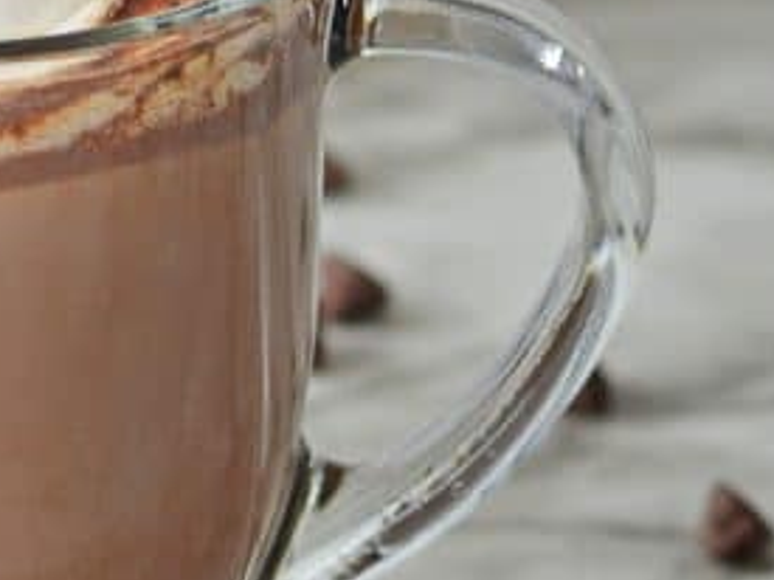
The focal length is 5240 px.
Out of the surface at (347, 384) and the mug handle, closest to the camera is the mug handle.
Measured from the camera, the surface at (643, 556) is 25.3 inches away.
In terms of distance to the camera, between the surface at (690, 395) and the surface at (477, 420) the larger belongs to the surface at (690, 395).
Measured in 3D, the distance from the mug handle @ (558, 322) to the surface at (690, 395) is 4.9 inches.
